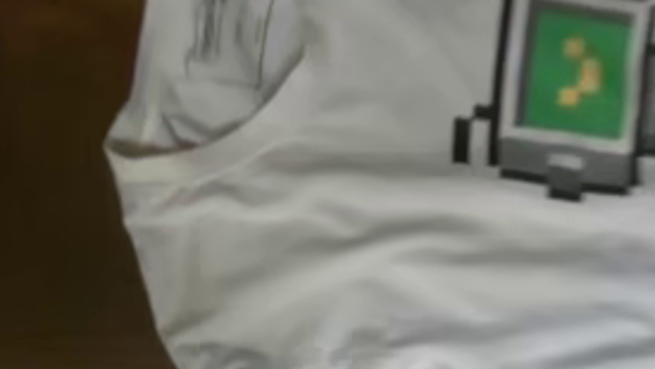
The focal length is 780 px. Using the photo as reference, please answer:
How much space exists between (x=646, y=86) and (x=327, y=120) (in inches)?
6.36

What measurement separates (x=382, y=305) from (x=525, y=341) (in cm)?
7.7

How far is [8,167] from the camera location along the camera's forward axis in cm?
40.9

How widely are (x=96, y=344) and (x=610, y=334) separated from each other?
0.266 meters

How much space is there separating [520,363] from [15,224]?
0.265m

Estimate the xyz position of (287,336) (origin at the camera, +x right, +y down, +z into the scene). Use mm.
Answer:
(-20, 78, 393)

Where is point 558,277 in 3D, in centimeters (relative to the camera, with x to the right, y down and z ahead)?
(11.9, 4.7, 38.4)

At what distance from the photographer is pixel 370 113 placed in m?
0.389

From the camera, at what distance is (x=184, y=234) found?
15.50 inches

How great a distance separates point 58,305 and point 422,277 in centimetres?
18.6

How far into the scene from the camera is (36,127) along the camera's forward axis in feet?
1.336

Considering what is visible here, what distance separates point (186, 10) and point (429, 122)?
0.128 meters

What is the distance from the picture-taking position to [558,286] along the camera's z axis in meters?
0.384

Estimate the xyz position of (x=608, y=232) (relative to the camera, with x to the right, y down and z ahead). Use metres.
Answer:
(0.144, 0.024, 0.383)

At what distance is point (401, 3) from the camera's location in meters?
0.388

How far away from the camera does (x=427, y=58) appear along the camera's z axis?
1.272 ft

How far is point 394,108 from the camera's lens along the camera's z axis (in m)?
0.389

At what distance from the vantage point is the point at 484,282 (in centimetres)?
38.6
